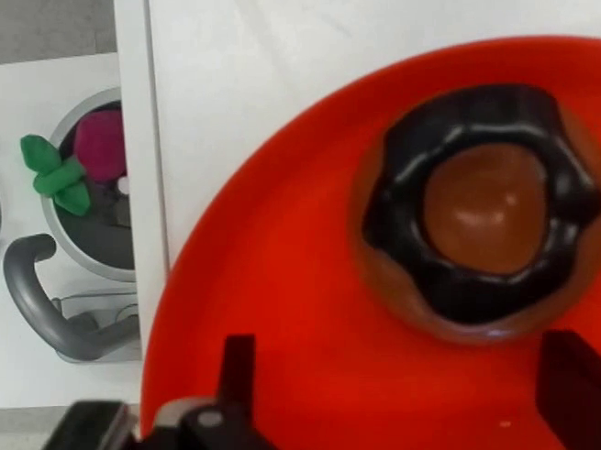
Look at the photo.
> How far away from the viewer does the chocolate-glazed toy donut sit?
I'd say 146 mm.
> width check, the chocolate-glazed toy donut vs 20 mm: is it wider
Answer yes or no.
Yes
